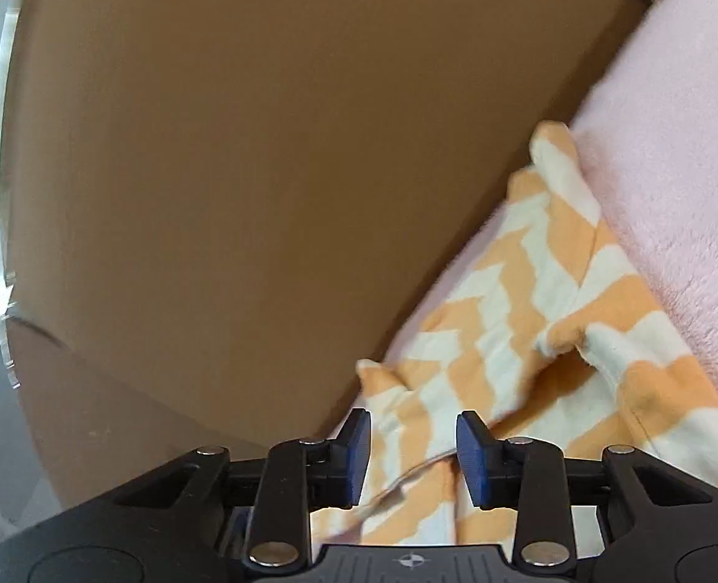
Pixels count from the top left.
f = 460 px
Of point (x=500, y=474) and point (x=635, y=508), the one sitting further away is point (x=500, y=474).
Point (x=287, y=496) sits 74 millimeters from the camera.
Point (x=244, y=257) sits 379 millimeters from the camera.
Point (x=146, y=178) appears at a camera distance of 345 millimeters.
The photo places point (x=274, y=57) at a depth of 295 millimeters.
distance from point (x=274, y=57) to point (x=500, y=474) is roughly 306 millimeters
